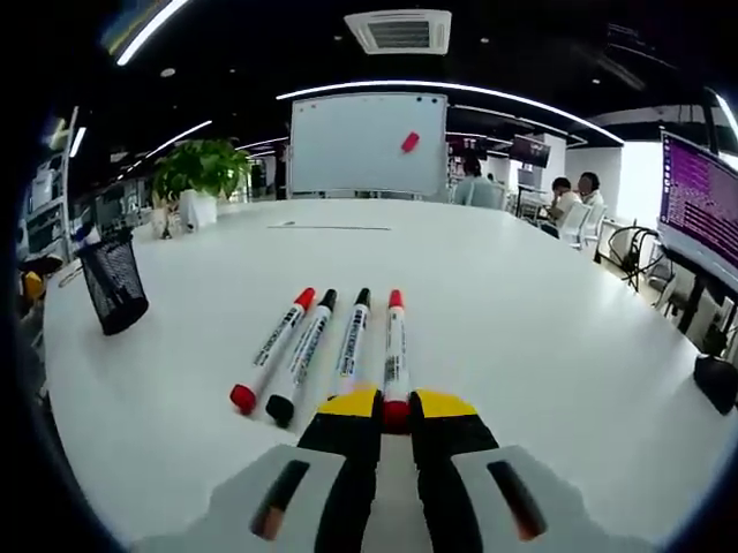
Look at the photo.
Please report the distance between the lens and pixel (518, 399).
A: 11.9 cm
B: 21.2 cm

A

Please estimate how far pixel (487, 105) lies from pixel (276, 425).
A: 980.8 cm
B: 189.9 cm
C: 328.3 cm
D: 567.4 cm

D

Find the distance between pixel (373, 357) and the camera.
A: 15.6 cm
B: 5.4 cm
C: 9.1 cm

A

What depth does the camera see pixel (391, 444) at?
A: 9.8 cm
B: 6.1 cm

A

